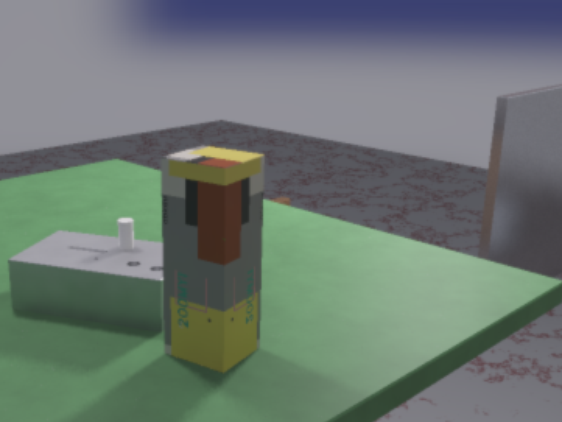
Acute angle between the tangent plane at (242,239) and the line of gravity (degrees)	0 degrees
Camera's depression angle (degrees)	16 degrees
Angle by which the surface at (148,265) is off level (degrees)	2 degrees
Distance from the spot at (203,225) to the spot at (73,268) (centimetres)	18.9 centimetres
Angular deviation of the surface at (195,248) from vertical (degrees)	0 degrees
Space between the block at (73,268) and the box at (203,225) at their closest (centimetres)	3.1 centimetres
